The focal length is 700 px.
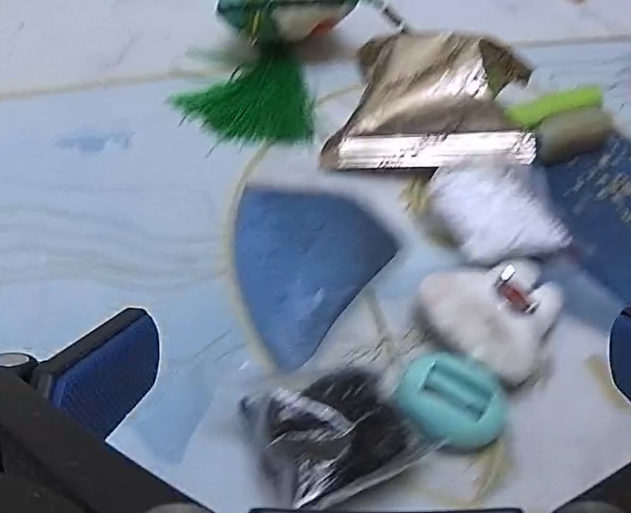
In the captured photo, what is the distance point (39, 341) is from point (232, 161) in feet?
0.404

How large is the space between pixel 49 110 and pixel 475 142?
0.207 meters

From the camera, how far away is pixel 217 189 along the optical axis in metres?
0.309

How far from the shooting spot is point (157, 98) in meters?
0.341

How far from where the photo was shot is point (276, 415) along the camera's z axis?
21.8 centimetres

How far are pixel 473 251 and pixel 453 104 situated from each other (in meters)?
0.074

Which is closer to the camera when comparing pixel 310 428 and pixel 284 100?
pixel 310 428

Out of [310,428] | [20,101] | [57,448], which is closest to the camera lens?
[57,448]

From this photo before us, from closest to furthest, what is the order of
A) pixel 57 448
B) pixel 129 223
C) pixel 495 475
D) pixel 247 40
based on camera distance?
pixel 57 448 < pixel 495 475 < pixel 129 223 < pixel 247 40

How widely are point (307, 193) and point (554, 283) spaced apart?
117mm

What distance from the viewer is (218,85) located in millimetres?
351

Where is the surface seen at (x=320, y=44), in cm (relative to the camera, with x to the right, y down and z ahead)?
(0.2, -11.9, 38.5)

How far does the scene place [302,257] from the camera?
29.2 centimetres

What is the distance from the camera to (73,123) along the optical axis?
1.062 ft

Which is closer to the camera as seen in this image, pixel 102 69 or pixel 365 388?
pixel 365 388

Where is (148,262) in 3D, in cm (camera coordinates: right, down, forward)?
(-6.8, 0.3, 28.0)

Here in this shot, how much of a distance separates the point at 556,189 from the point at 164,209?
7.42 inches

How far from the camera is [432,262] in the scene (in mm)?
297

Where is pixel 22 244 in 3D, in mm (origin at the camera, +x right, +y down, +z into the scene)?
(-123, -2, 276)

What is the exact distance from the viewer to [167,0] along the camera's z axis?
1.297 ft

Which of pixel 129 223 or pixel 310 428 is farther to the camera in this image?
pixel 129 223

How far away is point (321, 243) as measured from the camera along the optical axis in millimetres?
297

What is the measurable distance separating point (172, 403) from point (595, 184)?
234mm
